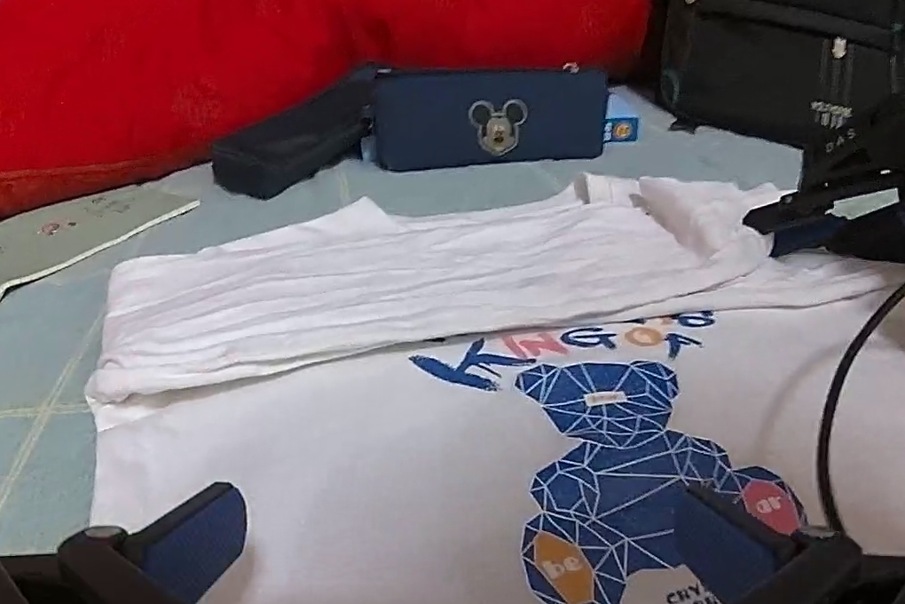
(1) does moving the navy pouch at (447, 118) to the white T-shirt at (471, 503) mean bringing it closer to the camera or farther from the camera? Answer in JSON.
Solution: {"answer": "closer"}
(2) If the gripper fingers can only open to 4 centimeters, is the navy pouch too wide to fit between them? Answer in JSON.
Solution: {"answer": true}
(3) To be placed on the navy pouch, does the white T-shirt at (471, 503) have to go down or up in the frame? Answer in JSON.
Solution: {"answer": "up"}
